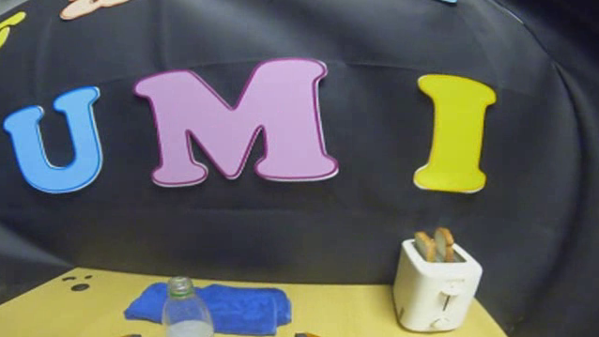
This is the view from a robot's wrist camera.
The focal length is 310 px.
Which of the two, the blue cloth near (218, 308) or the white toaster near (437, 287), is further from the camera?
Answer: blue cloth
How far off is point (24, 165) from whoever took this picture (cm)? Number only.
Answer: 54.8
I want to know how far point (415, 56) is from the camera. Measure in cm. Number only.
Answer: 53.7
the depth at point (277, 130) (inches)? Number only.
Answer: 22.6
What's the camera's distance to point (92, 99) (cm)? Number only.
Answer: 53.5
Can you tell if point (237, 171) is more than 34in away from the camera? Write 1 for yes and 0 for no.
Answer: 0
